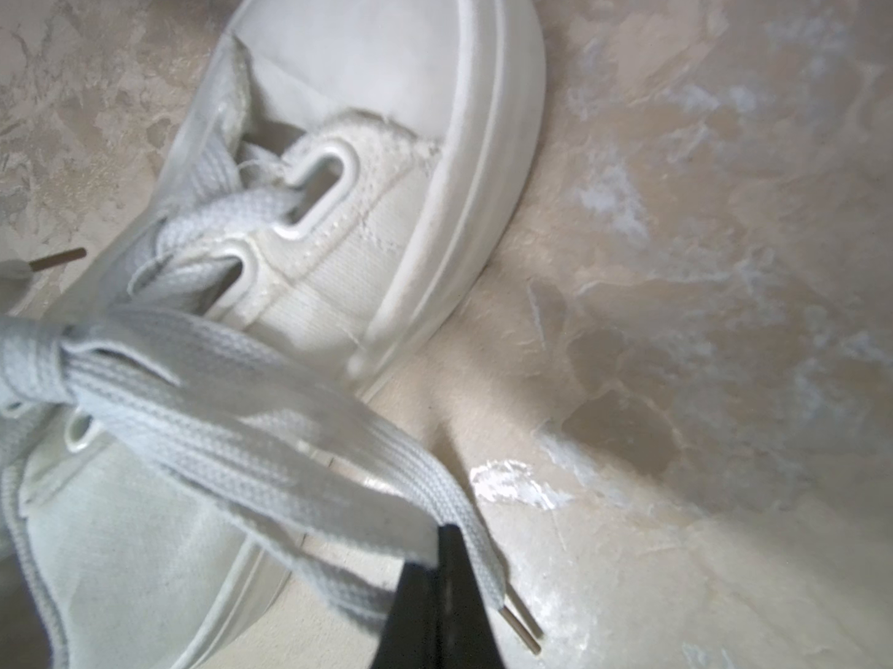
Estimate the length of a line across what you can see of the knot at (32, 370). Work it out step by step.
True size ≈ 1.5 cm
Opposite edges: (28, 320), (35, 401)
Size in pixels = √((35 − 28)² + (401 − 320)²) = 81 px
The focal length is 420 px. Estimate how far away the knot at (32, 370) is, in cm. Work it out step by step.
Distance from the camera = focal length × true size / size in pixels = 420 × 1.5 / 81 = 7.8 cm
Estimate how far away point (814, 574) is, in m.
0.108
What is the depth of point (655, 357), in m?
0.119
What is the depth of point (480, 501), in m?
0.138
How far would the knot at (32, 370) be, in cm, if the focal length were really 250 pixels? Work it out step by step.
Distance from the camera = focal length × true size / size in pixels = 250 × 1.5 / 81 = 4.6 cm
